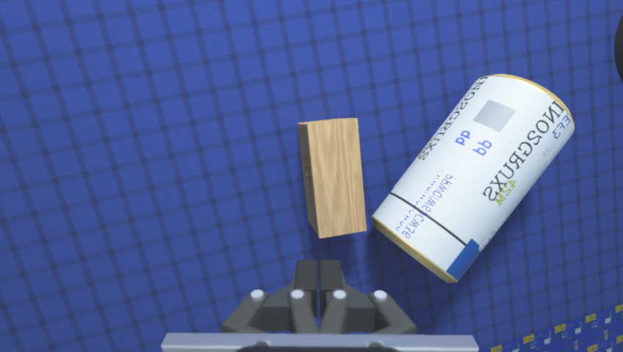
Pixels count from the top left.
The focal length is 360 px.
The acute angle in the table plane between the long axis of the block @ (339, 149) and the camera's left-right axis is 84°.
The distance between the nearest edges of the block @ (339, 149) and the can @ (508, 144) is 0.8 centimeters.
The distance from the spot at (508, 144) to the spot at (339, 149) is 9.4 centimeters.
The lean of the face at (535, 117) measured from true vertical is 72°.
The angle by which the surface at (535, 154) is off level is 8°.
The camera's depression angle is 76°.
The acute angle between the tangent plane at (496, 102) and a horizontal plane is 56°.
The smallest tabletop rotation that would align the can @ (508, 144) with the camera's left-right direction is 52°.
